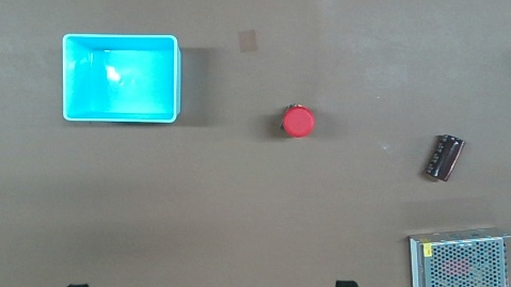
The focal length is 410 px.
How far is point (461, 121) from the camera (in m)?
0.582
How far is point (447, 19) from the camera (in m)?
0.572
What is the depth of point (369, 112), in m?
0.584
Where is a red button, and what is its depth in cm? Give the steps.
Location: (298, 120)
Endpoints: (283, 121), (314, 121)
Size in pixels = 314 − 283 = 31 px
True size ≈ 3.8 cm
Distance = focal length × true size ÷ size in pixels = 410 × 3.8 ÷ 31 = 50.3 cm
